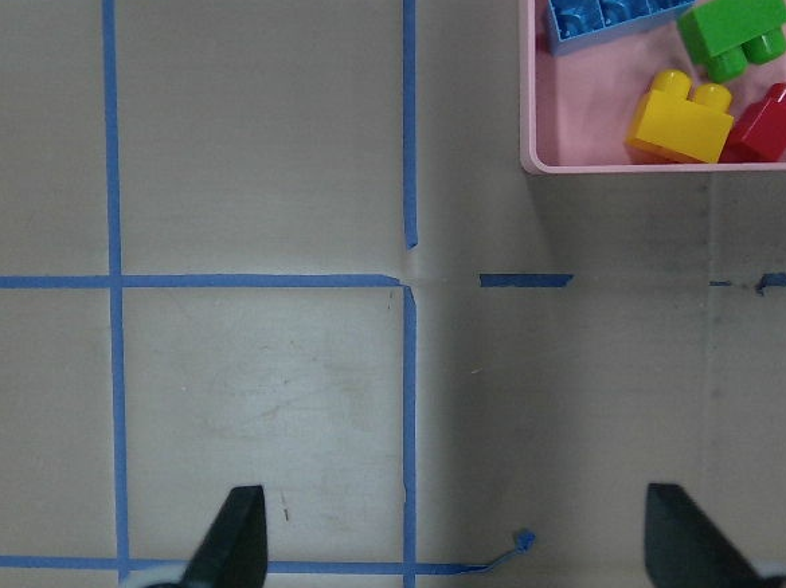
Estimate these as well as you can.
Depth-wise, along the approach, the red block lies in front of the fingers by 12.3 inches.
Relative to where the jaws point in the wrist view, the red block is 5.1 inches up.
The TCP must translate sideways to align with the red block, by 9.8 inches right.
